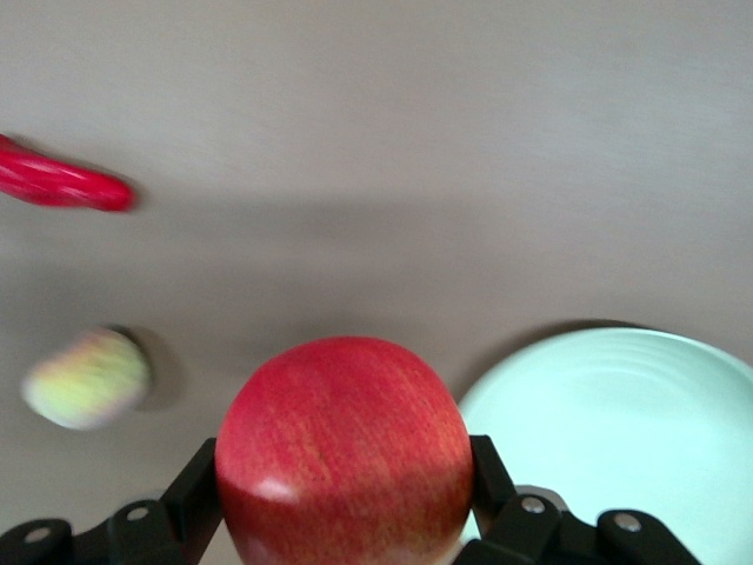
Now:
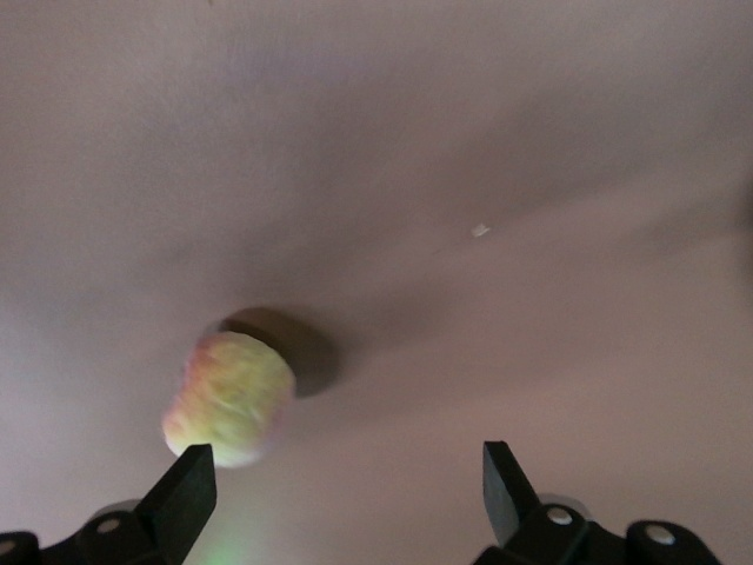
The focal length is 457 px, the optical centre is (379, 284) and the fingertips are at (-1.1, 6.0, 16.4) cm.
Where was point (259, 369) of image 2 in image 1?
[127, 365]
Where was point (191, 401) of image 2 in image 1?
[71, 362]
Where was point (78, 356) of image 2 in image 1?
out of view
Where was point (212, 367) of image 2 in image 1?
[98, 348]
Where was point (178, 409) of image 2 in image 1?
[60, 363]
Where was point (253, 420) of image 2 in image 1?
[103, 395]
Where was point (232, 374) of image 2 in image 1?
[108, 359]
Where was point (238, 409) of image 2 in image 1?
[100, 382]
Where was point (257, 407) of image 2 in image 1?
[112, 387]
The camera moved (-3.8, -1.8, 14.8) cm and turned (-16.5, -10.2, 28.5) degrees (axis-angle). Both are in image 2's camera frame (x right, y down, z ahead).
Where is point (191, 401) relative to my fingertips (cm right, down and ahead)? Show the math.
In image 1: (71, 362)
Lens distortion: small
With the camera's turn undone = (71, 362) rotated by (16.5, 10.2, -28.5) degrees = (219, 335)
Shift in y = 335 − 401 = -66 px
Pixels from centre = 335 − 284 = 51 px
Depth = (focal length × move down − pixels from centre × move ahead) / shift = (457 × (-1.8) − 51 × 14.8) / (-66) = (-822.6 − 754.8) / (-66) = -1577.4 / (-66) = 23.9 cm
Right of the camera = (x − centre x) × depth / focal length = (191 − 379) × 23.9 / 457 = -9.8 cm
Down from the camera = (y − centre y) × depth / focal length = (401 − 284) × 23.9 / 457 = 6.1 cm
From the fingertips = (right, down, depth) − fingertips = (-9.8, 6.1, 23.9) − (-1.1, 6.0, 16.4) = (-8.7, 0.1, 7.5) cm
If I closed now, would that point be between the fingertips? no
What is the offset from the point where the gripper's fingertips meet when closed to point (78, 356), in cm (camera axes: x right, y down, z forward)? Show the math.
In image 1: out of view, so can't triangulate
Depth ≈ 32.6 cm
Right of the camera ≈ -21.8 cm
Down from the camera ≈ 5.2 cm
From the fingertips = (right, down, depth) − fingertips = (-21.8, 5.2, 32.6) − (-1.1, 6.0, 16.4) = (-20.7, -0.8, 16.2) cm
If I closed now, would that point be between the fingertips? no
